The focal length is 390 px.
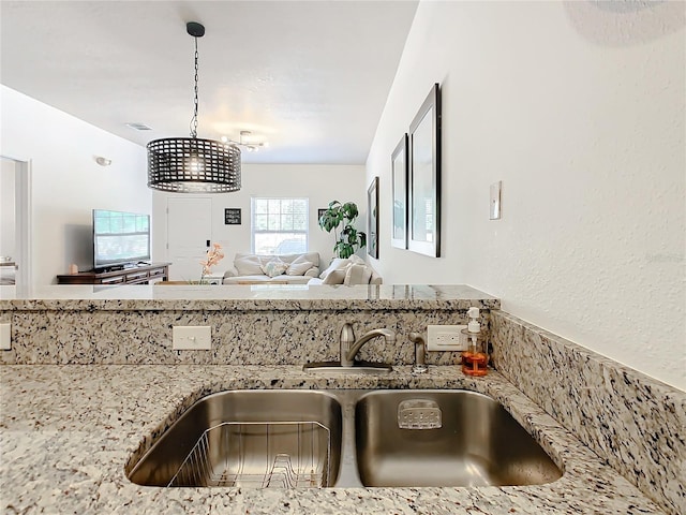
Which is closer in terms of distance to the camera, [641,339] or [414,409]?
[641,339]

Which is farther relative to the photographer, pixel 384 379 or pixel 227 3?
pixel 227 3

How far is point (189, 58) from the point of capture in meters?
3.23

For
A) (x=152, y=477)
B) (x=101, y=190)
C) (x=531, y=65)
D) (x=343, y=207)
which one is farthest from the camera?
(x=343, y=207)

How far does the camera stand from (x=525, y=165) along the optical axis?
104 centimetres

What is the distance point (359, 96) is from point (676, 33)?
12.3 feet

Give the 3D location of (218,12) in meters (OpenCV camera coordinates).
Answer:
(-0.84, -1.64, 2.59)

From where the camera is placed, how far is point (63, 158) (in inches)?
188

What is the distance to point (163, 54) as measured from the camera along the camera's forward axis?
124 inches

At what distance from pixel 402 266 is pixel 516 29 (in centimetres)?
225

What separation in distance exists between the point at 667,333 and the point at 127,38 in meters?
3.60

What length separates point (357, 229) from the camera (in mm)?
7754

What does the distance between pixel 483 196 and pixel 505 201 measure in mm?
189

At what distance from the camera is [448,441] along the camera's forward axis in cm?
102

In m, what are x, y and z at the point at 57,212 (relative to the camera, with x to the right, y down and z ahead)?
(-3.49, -0.54, 4.73)

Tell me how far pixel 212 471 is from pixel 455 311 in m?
0.79

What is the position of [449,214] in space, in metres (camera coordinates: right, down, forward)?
(0.49, -0.20, 1.78)

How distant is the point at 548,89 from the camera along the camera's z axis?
932 mm

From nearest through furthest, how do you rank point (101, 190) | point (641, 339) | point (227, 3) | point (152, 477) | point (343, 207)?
point (641, 339)
point (152, 477)
point (227, 3)
point (101, 190)
point (343, 207)

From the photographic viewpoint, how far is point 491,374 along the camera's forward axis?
3.54 ft

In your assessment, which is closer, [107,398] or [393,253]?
[107,398]

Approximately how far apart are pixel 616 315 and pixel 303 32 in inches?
113

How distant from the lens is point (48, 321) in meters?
1.15
